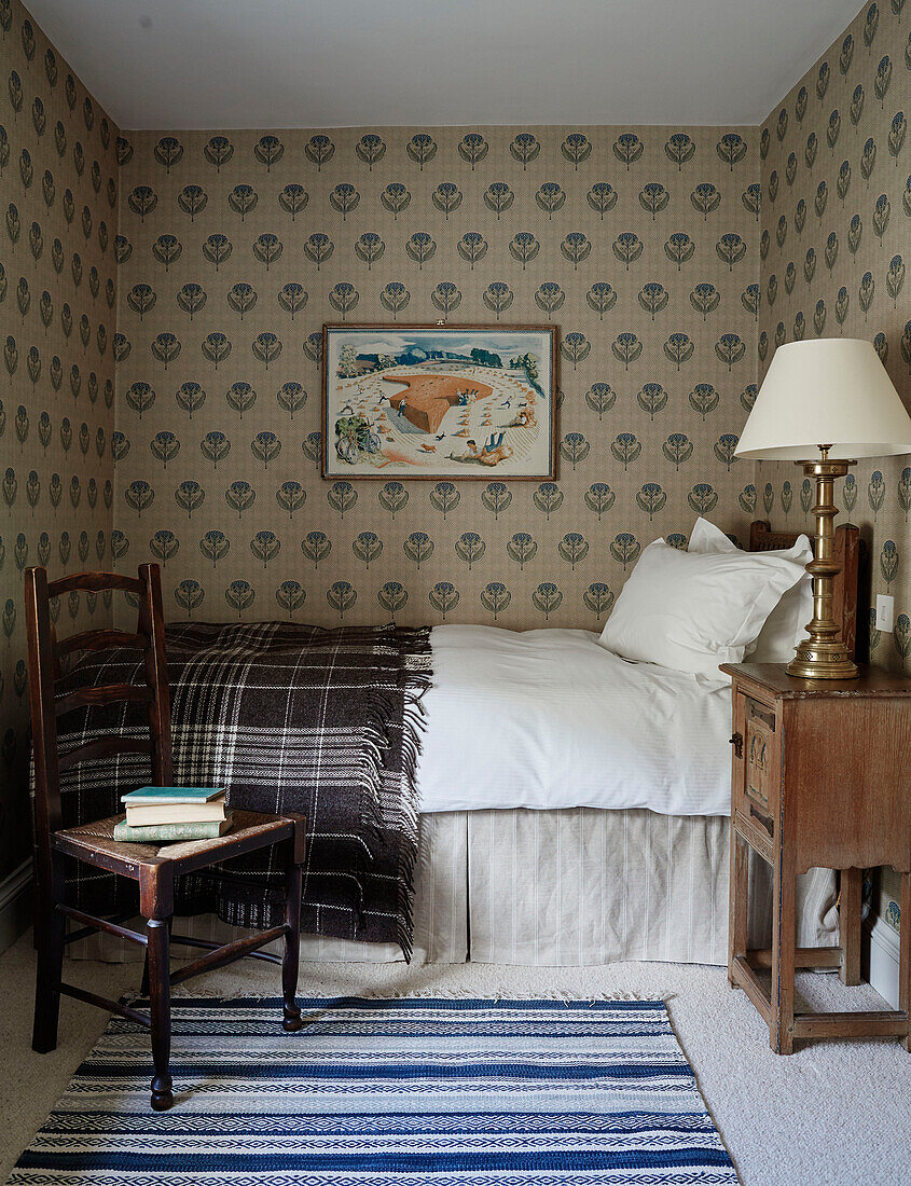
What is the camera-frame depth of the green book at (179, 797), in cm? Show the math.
Opposite edges: (121, 796), (225, 793)
Actual size parallel to the image plane ≈ 22.4 cm
Apparent size = √((225 − 121)² + (796 − 793)²) = 104 px
Focal length ≈ 880 px
Depth = focal length × actual size ÷ apparent size = 880 × 22.4 ÷ 104 = 189.5 cm
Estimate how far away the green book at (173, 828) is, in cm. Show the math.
Opposite edges: (113, 834), (233, 824)
Actual size parallel to the image plane ≈ 25.5 cm
Apparent size = √((233 − 113)² + (834 − 824)²) = 120 px
Depth = focal length × actual size ÷ apparent size = 880 × 25.5 ÷ 120 = 187.0 cm
